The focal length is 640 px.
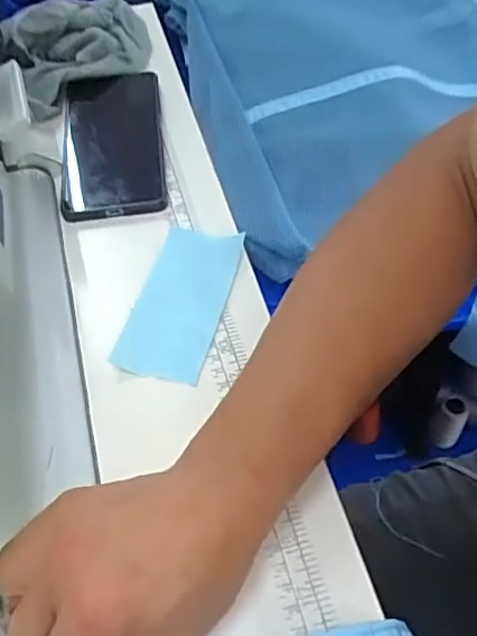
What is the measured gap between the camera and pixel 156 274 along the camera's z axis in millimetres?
431

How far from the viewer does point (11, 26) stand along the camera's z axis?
1.796 ft

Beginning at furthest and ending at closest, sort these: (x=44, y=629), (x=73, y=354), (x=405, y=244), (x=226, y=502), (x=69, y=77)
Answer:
(x=69, y=77) → (x=73, y=354) → (x=405, y=244) → (x=226, y=502) → (x=44, y=629)

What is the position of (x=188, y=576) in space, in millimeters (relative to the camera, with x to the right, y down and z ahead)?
(-21, 106, 258)

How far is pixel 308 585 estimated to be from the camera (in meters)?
0.30

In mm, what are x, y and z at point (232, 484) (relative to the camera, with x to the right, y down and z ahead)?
(-3, 75, 284)

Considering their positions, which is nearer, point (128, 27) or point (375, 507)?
point (375, 507)

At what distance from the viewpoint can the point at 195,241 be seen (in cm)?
44.1

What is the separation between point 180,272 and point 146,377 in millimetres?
84

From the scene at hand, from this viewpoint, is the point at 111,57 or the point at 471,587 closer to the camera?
the point at 471,587

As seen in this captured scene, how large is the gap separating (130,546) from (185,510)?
28mm

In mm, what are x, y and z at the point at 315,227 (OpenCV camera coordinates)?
(94, -110, 790)

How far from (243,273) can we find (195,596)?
0.23 m

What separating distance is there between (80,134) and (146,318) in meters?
0.18

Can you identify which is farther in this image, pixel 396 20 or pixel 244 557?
pixel 396 20

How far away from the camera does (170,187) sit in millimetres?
488

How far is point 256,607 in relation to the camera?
30.0 centimetres

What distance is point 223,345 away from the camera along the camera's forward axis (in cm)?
39.3

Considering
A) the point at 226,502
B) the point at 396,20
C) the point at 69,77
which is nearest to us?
the point at 226,502

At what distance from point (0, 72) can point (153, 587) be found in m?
0.37

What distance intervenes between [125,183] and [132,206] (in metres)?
0.02

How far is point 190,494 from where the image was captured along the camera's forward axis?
0.28 meters

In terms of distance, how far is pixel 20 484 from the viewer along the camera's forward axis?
0.36 metres
